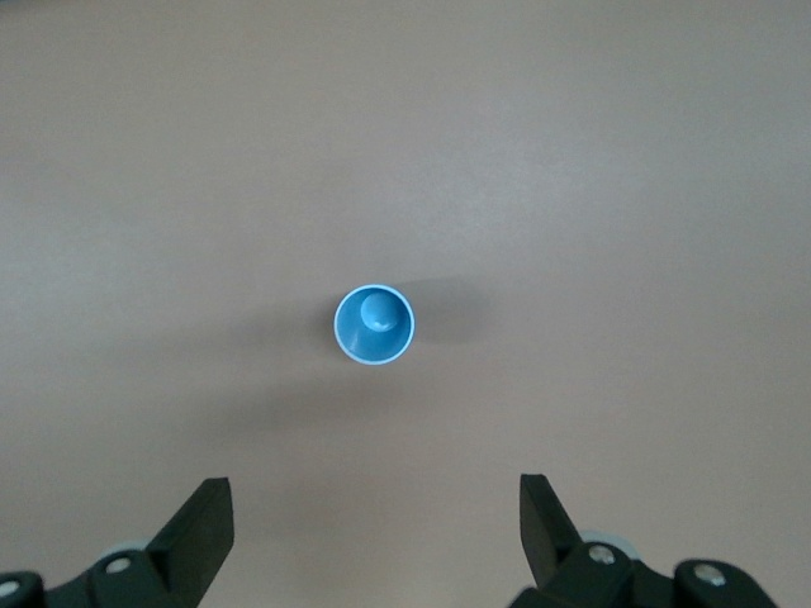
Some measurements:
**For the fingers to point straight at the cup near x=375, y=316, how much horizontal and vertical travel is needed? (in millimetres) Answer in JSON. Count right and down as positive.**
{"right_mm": -24, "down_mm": 0}

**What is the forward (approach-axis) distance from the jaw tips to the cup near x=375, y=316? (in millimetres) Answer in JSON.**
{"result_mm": 413}

